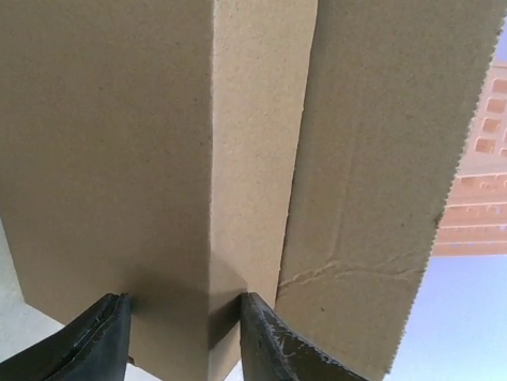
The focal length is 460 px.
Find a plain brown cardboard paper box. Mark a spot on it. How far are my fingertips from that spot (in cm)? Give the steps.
Where the fingertips would meet: pixel (182, 303), depth ~ 14.8 cm
Plain brown cardboard paper box: pixel (409, 17), depth ~ 12.3 cm
Ahead = object depth - fingertip depth = 12.3 - 14.8 = -2.5 cm
Right of the fingertips ~ 6.3 cm
Down from the fingertips ~ -8.1 cm
Straight-line distance = sqrt(ahead**2 + right**2 + down**2) = sqrt((-2.5)**2 + 6.3**2 + (-8.1)**2) = 10.6 cm
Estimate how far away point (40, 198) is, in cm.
14.7
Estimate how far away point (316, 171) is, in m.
0.15
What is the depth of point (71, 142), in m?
0.12
